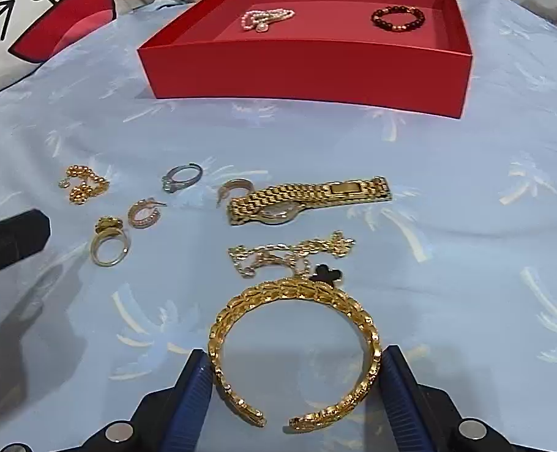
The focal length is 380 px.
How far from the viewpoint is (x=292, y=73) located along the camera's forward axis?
0.799ft

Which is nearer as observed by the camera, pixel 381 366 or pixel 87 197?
pixel 381 366

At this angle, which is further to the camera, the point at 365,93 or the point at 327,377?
the point at 365,93

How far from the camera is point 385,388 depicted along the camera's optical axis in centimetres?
10.5

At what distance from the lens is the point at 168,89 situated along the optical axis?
0.933 ft

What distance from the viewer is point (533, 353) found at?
0.372 feet

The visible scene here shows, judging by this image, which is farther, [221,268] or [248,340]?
[221,268]

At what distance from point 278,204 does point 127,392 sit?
0.109 metres

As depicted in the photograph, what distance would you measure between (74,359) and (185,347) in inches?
1.97

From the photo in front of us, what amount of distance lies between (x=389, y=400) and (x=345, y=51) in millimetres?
202

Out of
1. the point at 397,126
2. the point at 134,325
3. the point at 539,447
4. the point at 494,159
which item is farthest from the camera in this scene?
the point at 397,126

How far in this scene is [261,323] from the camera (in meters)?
0.138

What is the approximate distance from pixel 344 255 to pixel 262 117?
0.130 metres

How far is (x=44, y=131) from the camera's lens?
293 mm

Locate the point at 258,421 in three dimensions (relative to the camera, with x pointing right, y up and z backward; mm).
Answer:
(-7, -61, -108)

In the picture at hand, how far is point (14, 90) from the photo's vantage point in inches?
16.67

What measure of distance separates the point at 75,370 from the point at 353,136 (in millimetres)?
193

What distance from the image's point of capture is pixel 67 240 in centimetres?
18.4

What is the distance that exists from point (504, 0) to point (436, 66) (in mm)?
312

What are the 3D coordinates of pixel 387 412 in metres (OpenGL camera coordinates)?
(0.033, -0.056, -0.102)

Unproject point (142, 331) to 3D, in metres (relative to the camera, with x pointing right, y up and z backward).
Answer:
(-0.054, -0.041, -0.140)

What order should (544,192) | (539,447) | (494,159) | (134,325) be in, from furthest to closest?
(494,159), (544,192), (134,325), (539,447)

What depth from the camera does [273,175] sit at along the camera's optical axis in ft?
0.656
